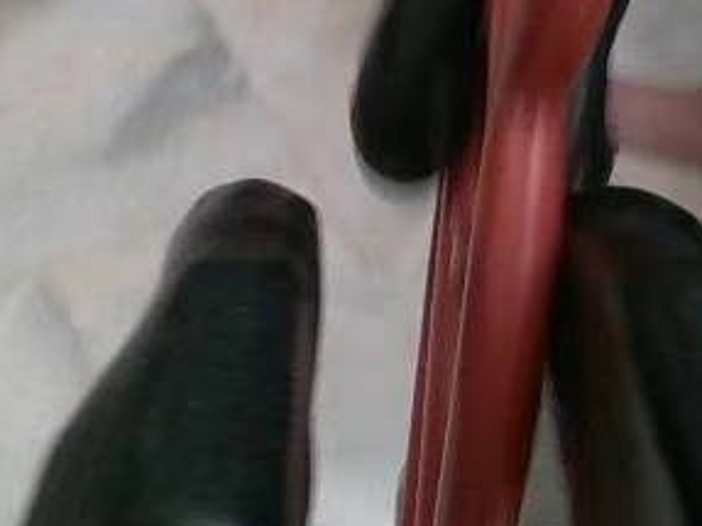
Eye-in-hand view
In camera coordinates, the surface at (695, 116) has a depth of 41.8 in.
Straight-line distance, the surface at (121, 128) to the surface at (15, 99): 4.4 in.
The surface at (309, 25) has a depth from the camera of 44.1 in.
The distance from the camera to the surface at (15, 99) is 39.6 in.
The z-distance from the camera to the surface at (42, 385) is 34.7 in.
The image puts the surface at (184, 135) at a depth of 40.2 in.
